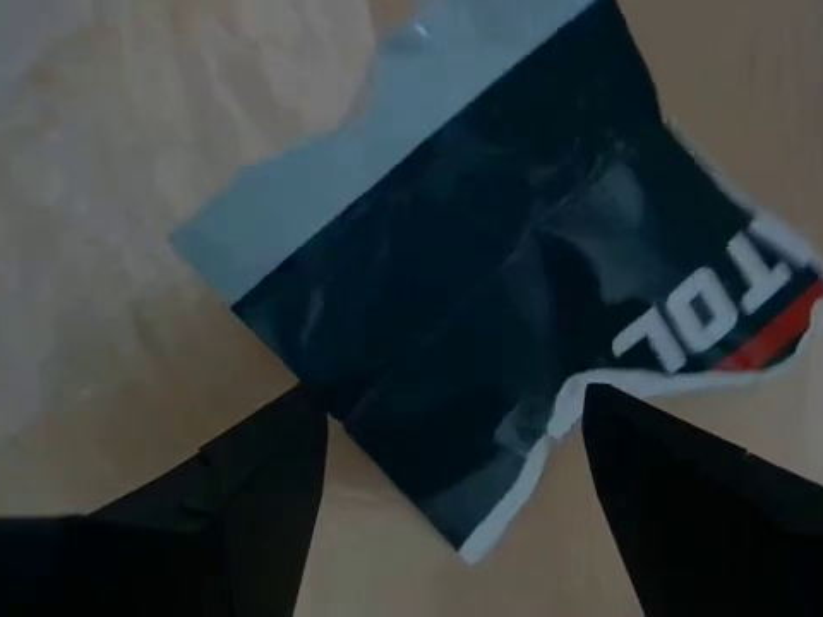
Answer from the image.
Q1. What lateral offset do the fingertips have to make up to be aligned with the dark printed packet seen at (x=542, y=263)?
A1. Right by 0.9 in.

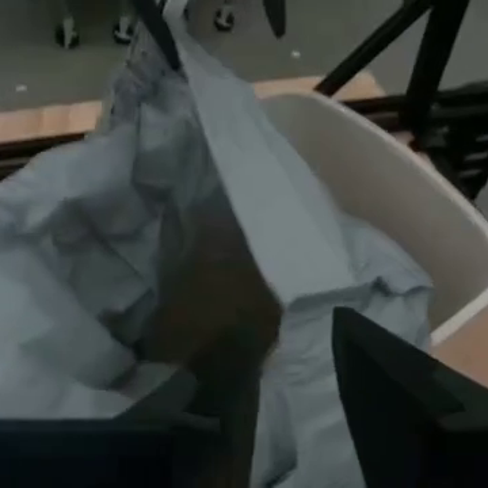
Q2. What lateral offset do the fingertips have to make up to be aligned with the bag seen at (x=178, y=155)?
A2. Left by 2.3 in.

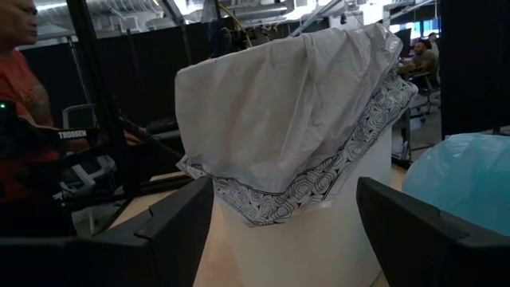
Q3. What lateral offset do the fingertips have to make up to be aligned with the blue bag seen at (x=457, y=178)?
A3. Right by 7.8 in.

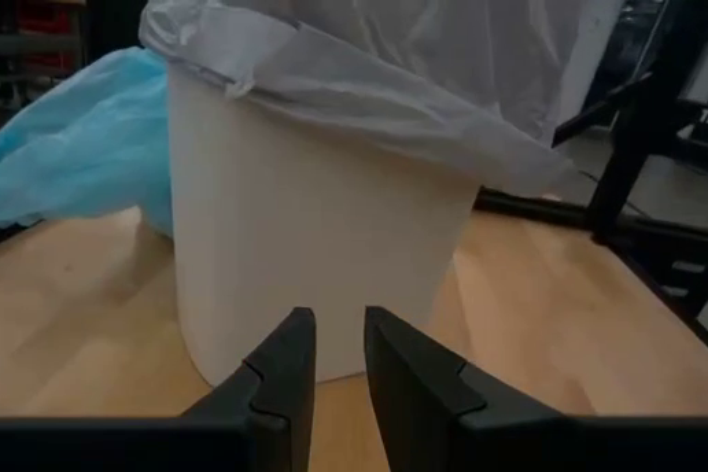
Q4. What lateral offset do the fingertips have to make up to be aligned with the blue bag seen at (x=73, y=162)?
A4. Left by 7.6 in.

